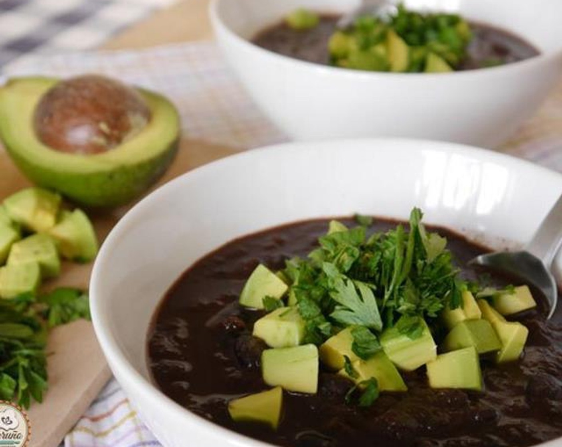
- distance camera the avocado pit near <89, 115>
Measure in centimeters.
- 51.4 centimeters, roughly.
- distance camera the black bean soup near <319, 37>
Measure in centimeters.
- 60.2 centimeters, roughly.
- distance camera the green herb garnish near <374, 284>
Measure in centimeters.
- 41.1 centimeters, roughly.
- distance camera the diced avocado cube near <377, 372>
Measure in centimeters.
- 39.4 centimeters, roughly.
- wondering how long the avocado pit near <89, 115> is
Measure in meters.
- Roughly 0.043 meters at its longest.
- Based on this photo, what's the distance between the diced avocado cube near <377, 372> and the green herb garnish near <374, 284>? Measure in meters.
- Straight line: 0.030 meters.
